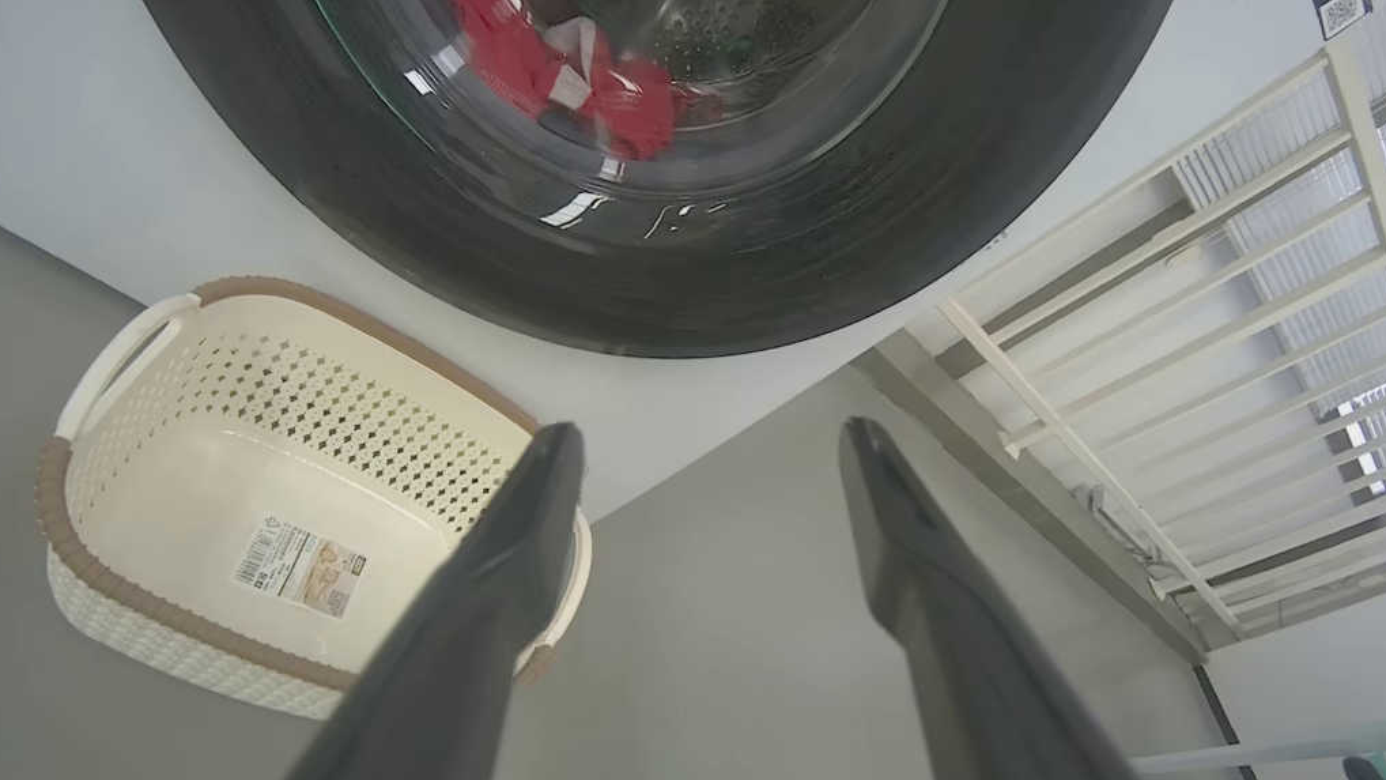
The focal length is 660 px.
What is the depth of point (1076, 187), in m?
0.412
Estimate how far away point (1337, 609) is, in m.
2.424
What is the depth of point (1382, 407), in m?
1.914
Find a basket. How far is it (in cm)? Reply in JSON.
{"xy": [282, 453], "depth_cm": 53.0}
